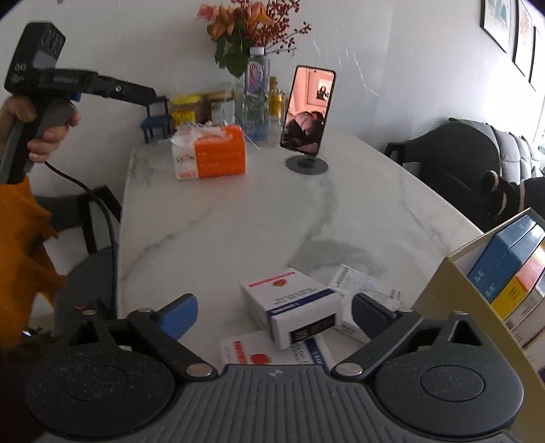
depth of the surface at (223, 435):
3.5 cm
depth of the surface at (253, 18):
38.5 cm
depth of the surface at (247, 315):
25.0 cm
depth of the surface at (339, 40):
62.2 cm
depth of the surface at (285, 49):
52.8 cm
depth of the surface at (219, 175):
45.1 cm
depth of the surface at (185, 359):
6.0 cm
